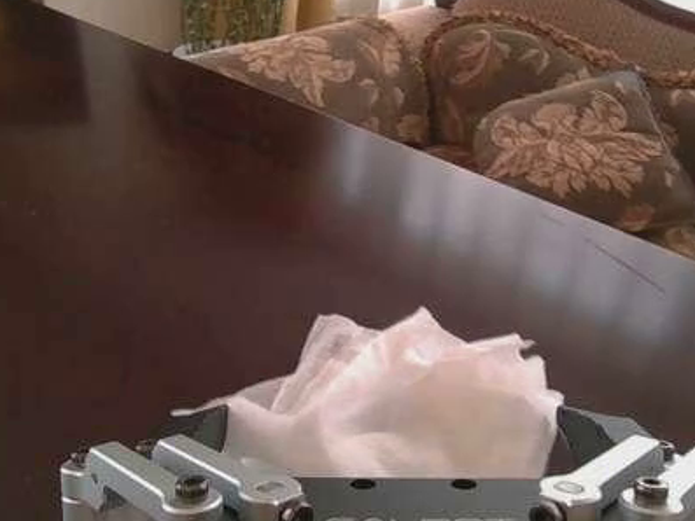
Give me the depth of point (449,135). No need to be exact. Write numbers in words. One hundred forty-two centimetres.
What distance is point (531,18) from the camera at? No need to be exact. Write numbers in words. One hundred forty-five centimetres.
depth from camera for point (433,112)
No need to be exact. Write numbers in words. One hundred forty-four centimetres.
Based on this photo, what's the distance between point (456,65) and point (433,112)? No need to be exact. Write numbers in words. Eleven centimetres.
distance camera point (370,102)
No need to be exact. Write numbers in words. One hundred thirty-one centimetres.
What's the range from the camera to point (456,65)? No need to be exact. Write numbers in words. One hundred thirty-seven centimetres.
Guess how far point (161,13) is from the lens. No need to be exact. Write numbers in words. Two hundred sixty-five centimetres.
